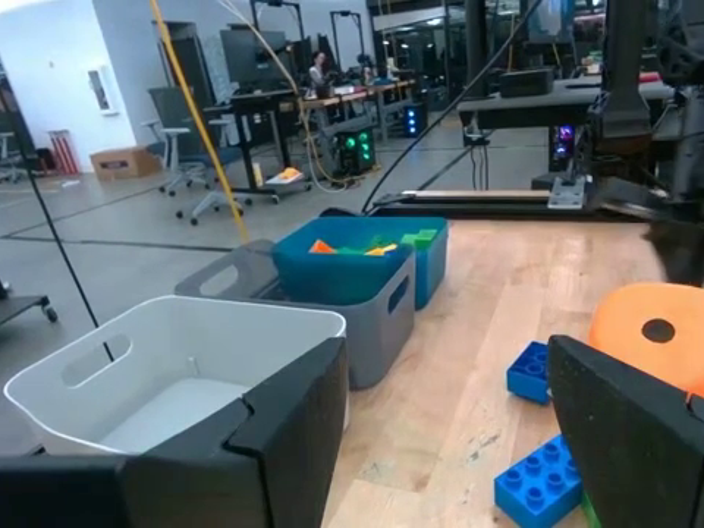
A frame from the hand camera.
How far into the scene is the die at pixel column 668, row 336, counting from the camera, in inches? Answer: The camera is 9.7 inches from the die at pixel column 668, row 336.
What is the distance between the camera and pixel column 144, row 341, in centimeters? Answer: Pixel column 144, row 341 sits about 40.9 centimeters away.
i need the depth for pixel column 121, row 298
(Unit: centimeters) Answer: Around 287.5 centimeters.
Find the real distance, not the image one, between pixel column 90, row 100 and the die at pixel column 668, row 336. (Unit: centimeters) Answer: They're about 694.0 centimeters apart.
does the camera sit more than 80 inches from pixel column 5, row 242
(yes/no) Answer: yes
